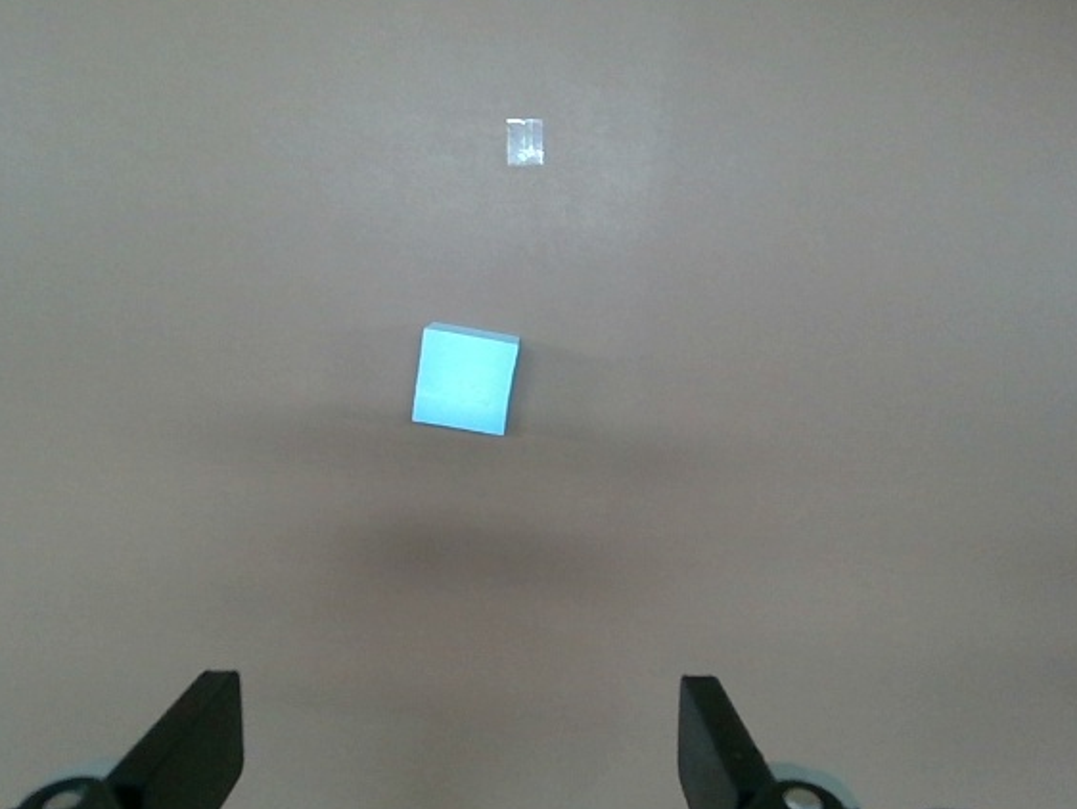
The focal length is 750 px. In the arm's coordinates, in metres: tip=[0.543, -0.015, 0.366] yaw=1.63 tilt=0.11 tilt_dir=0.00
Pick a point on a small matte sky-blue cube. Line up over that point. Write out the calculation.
Small matte sky-blue cube: at (462, 386)
Where the gripper would land: (496, 408)
Gap right in the image ≈ -0.021 m
Gap up in the image ≈ 0.014 m
Image right, in the arm's axes = (cos(yaw), sin(yaw)) = (cos(1.63), sin(1.63)) = (-0.059, 0.998)
Image up, in the arm's axes = (-sin(yaw), cos(yaw)) = (-0.998, -0.059)
Move = gap right × image right + gap up × image up = -0.021 × (-0.059, 0.998) + 0.014 × (-0.998, -0.059) = (-0.013, -0.022) m
Goal = tip + move = (0.543, -0.015) + (-0.013, -0.022) = (0.530, -0.037) m
Distance to move = √((-0.013)² + (-0.022)²) = 0.026 m
Lined up already (within 0.02 m)? 0.026 ≥ 0.02, so no
